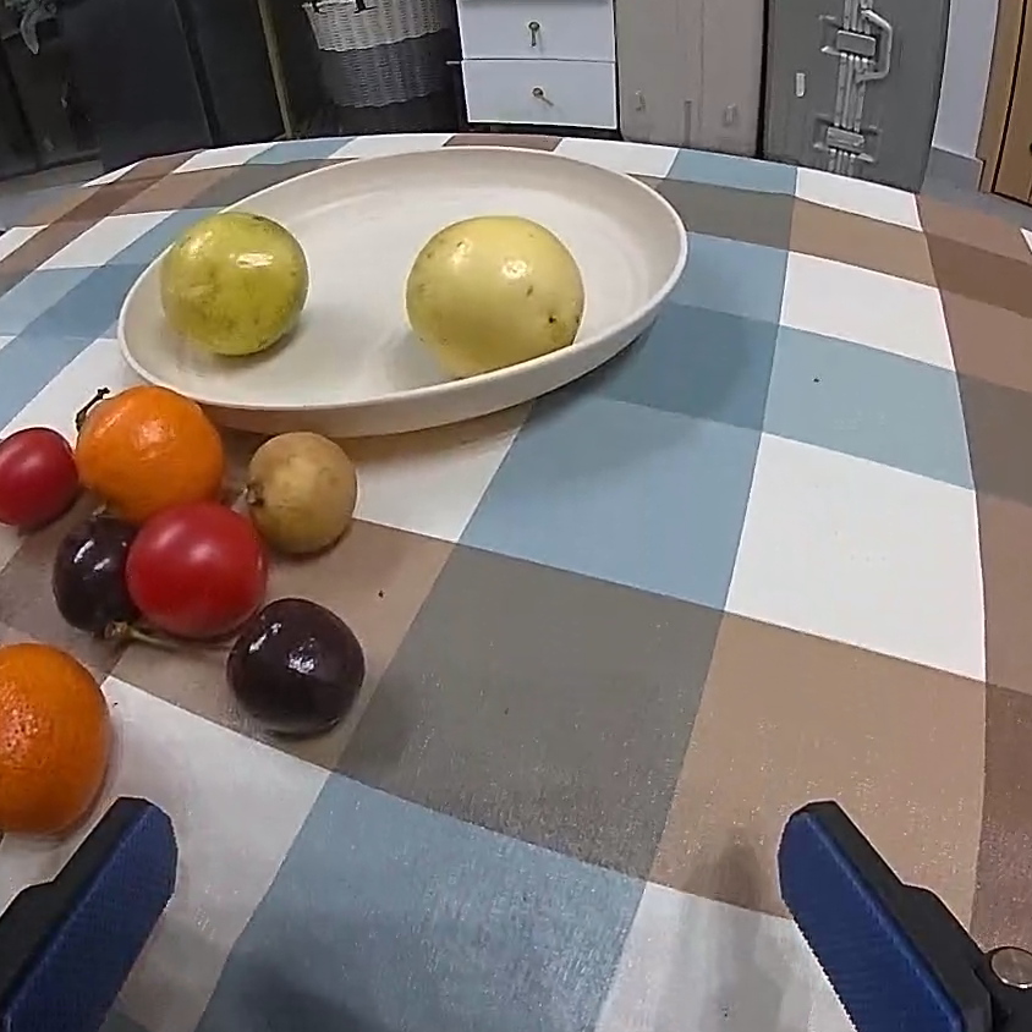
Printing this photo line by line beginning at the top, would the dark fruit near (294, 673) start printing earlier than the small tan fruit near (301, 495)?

no

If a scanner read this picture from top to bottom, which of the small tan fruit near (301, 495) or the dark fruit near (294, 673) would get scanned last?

the dark fruit

